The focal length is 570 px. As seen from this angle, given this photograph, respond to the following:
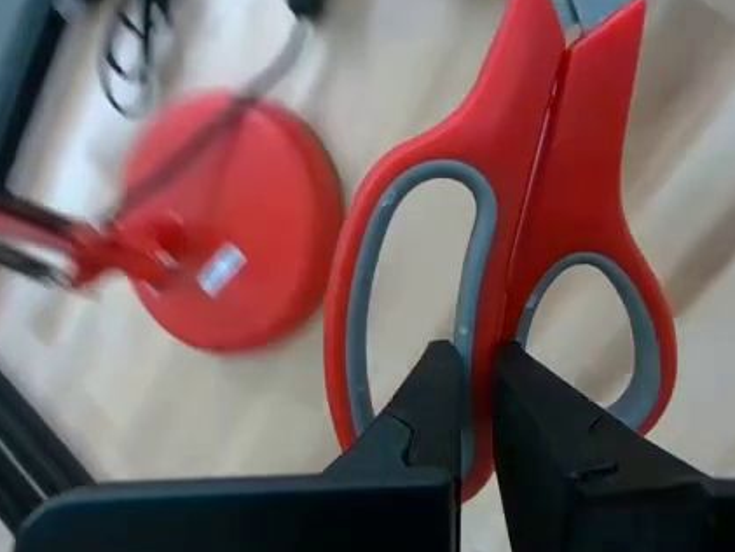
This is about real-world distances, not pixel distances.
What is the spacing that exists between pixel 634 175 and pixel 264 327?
21.4 centimetres

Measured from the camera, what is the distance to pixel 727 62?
0.22 m

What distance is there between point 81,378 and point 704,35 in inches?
18.24

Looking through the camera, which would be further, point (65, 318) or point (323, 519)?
point (65, 318)

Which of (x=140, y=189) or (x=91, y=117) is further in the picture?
(x=91, y=117)

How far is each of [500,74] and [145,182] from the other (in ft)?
1.04

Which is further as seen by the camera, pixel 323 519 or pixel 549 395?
pixel 549 395

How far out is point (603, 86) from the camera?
97mm

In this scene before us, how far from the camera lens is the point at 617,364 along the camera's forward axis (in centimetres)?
25.8

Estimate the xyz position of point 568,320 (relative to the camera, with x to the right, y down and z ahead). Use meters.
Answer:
(0.099, 0.022, 0.268)

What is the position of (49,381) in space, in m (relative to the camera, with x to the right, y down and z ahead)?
(-0.246, 0.083, 0.475)

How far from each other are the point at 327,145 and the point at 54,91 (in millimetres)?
230

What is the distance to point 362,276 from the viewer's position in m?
0.10

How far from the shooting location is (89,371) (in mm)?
450

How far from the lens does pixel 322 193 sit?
30.5 cm

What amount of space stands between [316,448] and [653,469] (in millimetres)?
315

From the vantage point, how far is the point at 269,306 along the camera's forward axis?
0.33 meters

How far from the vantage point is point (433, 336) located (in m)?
0.31

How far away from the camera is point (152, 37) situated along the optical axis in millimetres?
376

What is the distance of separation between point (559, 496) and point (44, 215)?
301 millimetres

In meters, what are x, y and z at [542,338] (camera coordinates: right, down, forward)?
(0.088, 0.031, 0.276)

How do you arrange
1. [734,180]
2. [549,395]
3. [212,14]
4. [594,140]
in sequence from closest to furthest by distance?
[549,395] → [594,140] → [734,180] → [212,14]

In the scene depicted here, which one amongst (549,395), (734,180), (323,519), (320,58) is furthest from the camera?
(320,58)
